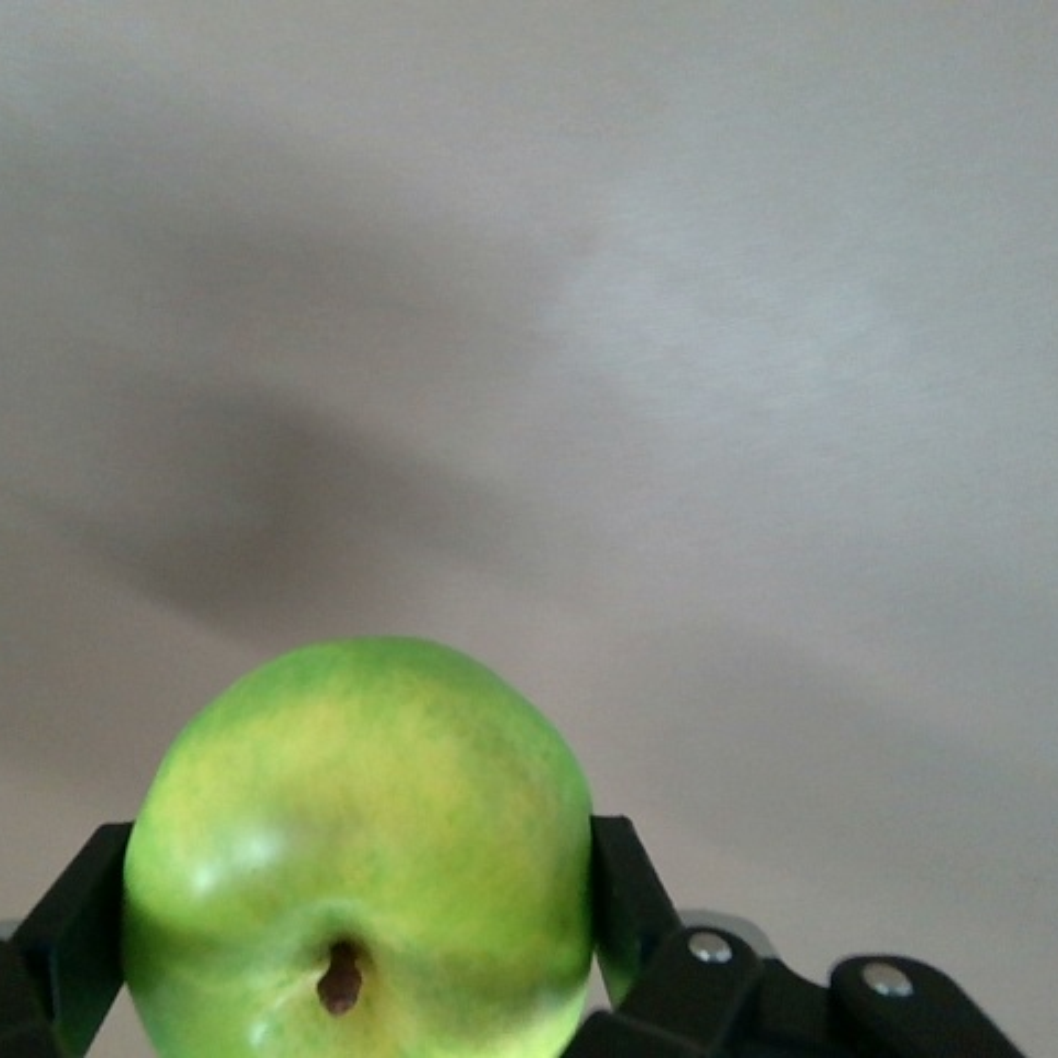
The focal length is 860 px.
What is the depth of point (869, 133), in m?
0.262
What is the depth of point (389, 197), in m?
0.280
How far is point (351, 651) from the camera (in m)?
0.150
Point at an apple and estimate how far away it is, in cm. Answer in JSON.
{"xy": [355, 869], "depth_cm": 12.4}
